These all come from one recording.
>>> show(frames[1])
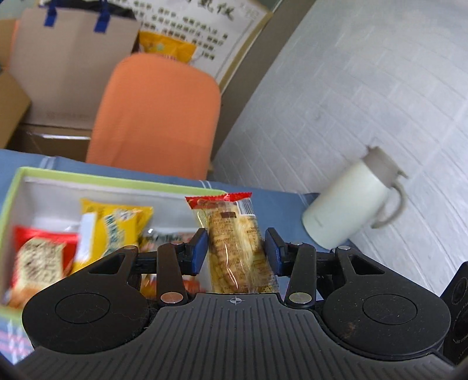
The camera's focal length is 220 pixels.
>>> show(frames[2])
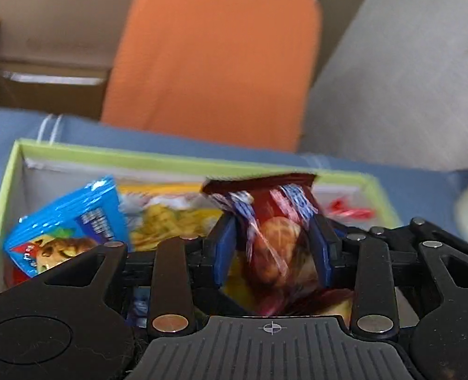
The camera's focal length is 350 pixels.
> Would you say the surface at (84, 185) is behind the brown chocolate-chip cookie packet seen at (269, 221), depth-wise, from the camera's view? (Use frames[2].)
yes
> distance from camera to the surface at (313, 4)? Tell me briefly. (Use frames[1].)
The surface at (313, 4) sits about 702 mm away.
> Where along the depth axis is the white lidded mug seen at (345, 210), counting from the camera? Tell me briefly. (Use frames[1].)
Approximately 436 mm.
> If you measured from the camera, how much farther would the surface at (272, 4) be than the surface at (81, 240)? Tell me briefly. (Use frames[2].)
by 386 mm
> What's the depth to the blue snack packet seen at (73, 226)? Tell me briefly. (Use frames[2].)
About 157 mm.
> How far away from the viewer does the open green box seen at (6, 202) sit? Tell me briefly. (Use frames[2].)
Roughly 158 mm.
